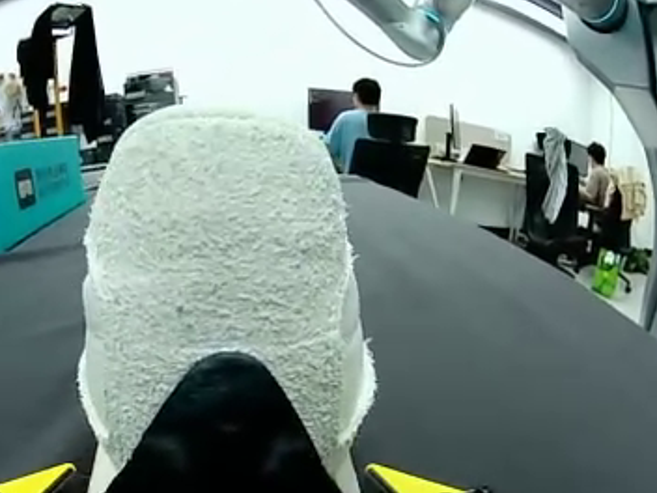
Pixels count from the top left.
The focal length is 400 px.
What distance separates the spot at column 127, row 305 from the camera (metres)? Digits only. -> 0.075
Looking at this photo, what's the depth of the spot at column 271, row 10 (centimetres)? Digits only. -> 283.9
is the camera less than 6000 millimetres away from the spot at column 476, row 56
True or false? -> True.
